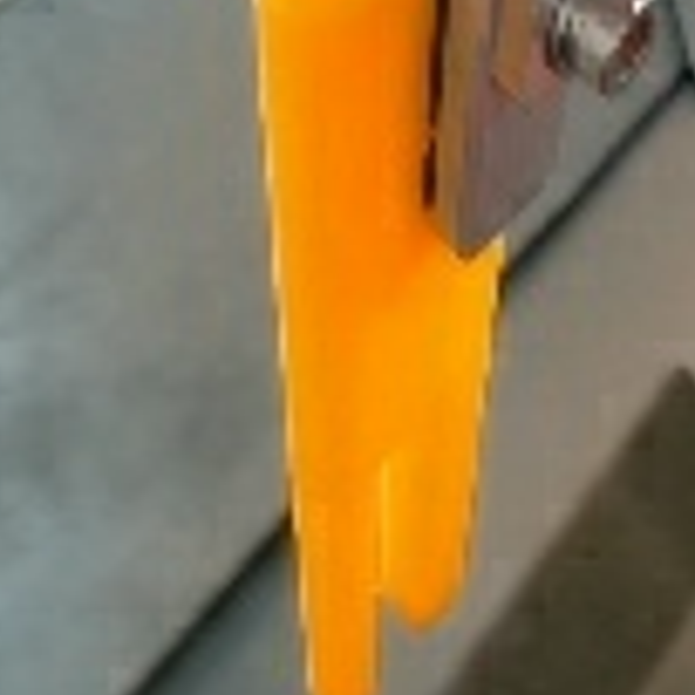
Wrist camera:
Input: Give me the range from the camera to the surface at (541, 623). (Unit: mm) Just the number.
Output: 295
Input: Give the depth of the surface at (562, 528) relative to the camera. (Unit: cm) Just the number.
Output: 30.5
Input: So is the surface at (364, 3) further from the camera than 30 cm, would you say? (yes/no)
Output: no
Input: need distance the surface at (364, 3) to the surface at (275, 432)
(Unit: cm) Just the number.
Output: 29.2
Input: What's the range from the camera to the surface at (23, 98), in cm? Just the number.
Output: 42.6
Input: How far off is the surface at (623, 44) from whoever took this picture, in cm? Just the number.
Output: 11.5
